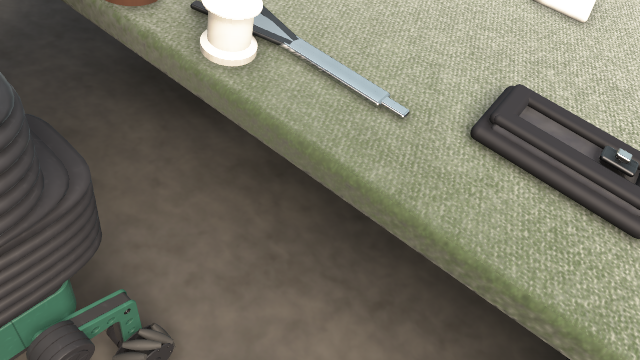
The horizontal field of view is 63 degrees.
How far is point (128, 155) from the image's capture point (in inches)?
59.06

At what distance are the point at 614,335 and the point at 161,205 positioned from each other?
1.145 metres

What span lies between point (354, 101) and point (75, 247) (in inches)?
19.82

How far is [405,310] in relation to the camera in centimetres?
135.3

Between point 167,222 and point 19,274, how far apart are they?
2.043 ft

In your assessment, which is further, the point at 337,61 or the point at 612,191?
the point at 337,61

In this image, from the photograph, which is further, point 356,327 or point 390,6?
point 356,327

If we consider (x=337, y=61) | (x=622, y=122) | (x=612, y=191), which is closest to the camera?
(x=612, y=191)

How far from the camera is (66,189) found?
76.1 cm

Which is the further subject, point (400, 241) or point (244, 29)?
point (400, 241)

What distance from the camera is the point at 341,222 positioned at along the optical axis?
1496mm

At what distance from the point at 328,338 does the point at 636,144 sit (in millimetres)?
796

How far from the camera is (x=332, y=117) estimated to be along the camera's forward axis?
659mm

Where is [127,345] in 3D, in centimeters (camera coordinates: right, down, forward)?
(-38.3, 33.0, 104.6)

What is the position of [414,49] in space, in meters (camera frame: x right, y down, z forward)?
(0.143, -0.198, 0.796)

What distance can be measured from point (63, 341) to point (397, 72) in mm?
686

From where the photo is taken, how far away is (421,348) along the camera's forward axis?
129.2cm

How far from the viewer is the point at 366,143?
641 mm

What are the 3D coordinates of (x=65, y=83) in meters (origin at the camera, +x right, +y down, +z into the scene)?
(-0.793, -0.301, 1.634)

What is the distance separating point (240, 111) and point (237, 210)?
82.4 cm

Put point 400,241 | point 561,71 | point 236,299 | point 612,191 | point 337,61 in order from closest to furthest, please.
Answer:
point 612,191 < point 337,61 < point 561,71 < point 236,299 < point 400,241

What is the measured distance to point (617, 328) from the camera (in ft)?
1.760

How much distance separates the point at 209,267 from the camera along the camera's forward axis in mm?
1321
